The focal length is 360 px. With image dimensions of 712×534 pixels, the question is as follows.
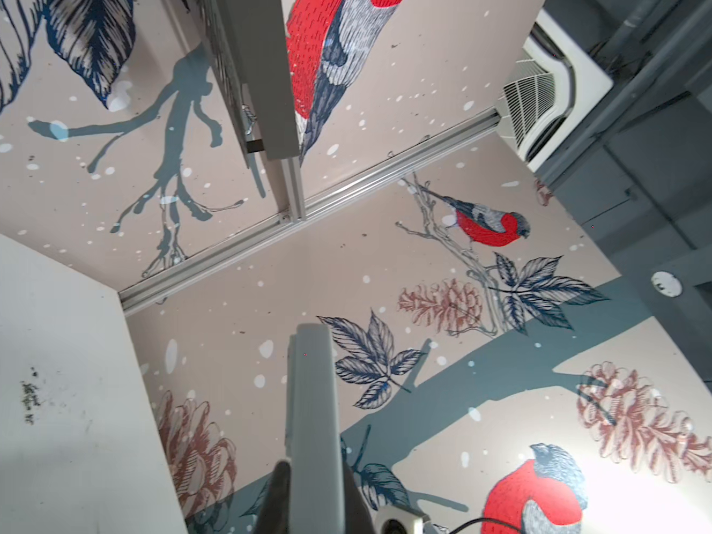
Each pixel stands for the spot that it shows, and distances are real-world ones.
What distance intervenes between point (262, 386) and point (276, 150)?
49.2cm

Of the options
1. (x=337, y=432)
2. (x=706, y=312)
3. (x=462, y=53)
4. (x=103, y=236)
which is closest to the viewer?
(x=337, y=432)

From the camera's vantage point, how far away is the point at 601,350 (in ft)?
2.477

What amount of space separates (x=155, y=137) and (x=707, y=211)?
10.691ft

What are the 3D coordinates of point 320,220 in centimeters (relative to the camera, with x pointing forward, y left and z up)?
(83.0, 8.8, 10.1)

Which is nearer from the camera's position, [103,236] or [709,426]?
[103,236]

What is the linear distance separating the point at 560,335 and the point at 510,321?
0.091 m

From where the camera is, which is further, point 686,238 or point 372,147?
point 686,238

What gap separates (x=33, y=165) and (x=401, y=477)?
728 millimetres

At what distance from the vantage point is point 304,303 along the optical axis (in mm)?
764

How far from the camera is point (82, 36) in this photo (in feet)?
1.084

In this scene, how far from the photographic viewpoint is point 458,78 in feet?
2.461

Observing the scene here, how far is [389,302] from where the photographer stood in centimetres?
77.0

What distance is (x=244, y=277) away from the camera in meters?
0.778

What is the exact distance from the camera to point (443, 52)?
0.663 m

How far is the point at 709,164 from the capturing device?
8.130 feet

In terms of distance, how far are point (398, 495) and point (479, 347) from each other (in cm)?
29.9

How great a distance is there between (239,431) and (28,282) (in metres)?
0.430

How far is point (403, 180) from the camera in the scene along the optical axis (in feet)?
2.863

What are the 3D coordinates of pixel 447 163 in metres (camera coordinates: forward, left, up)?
(0.891, -0.208, 0.227)

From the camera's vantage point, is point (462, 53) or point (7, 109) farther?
point (462, 53)

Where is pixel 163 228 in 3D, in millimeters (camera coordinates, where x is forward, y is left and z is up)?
(634, 361, 68)

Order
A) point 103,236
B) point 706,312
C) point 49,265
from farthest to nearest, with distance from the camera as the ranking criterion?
point 706,312 > point 103,236 > point 49,265
